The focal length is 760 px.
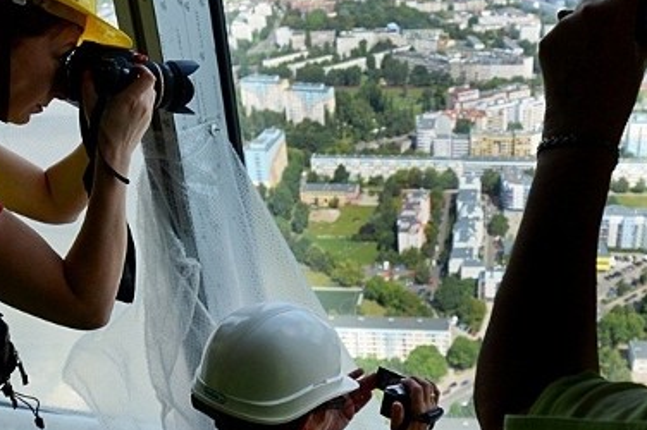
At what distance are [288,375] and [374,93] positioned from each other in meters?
0.59

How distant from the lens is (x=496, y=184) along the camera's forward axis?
147 cm

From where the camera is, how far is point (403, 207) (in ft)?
5.13

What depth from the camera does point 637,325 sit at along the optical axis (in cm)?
140

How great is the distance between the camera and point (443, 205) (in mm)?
1528

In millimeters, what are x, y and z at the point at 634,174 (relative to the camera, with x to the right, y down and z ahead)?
(560, -74, 1308)

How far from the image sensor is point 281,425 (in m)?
1.22

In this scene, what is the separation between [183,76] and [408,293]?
64cm

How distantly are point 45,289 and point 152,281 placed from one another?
540 millimetres

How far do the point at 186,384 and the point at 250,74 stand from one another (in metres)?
0.68

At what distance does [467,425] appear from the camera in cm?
170

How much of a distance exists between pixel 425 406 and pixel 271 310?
32 centimetres

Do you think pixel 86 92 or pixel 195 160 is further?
pixel 195 160

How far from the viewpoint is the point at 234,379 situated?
1.25 meters

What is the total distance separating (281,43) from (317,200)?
332 mm

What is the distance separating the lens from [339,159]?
1.60 meters

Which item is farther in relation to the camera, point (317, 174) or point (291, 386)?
point (317, 174)

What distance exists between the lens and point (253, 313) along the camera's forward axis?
4.38ft

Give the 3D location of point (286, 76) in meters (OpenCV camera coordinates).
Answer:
(-0.07, -0.28, 1.60)

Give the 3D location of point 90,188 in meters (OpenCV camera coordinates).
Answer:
(-0.34, -0.04, 1.22)

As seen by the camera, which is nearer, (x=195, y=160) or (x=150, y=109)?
(x=150, y=109)
